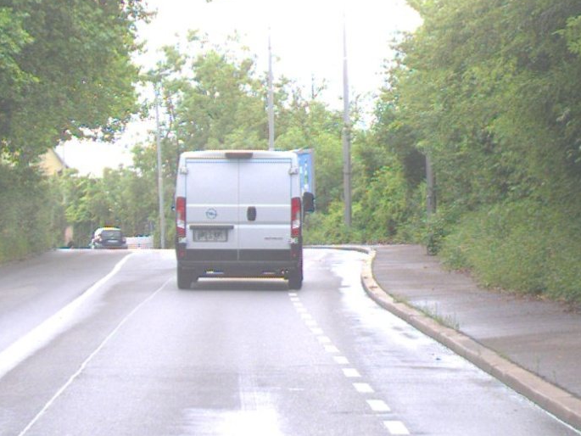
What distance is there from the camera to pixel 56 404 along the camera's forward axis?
20780mm

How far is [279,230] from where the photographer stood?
45674 millimetres

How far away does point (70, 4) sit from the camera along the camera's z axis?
78234 mm

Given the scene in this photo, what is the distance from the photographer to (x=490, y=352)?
2715cm

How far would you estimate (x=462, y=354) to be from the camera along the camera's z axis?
2708 centimetres

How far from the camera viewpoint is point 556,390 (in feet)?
70.7

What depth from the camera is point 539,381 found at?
22.7 m

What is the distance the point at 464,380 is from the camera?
2392 cm
